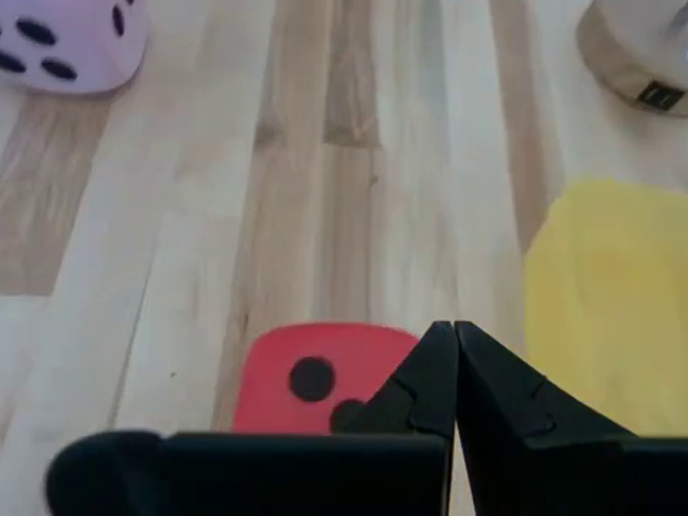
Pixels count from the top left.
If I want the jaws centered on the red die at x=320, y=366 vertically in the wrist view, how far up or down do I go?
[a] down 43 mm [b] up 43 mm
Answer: [a]
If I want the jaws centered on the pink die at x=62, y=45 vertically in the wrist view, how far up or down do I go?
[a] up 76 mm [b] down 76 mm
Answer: [a]
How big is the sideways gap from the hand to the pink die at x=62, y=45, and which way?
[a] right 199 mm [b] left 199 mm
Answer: [b]
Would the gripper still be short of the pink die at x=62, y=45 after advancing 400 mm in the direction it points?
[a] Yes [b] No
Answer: [b]
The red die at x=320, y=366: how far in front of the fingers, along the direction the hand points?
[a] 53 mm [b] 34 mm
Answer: [a]
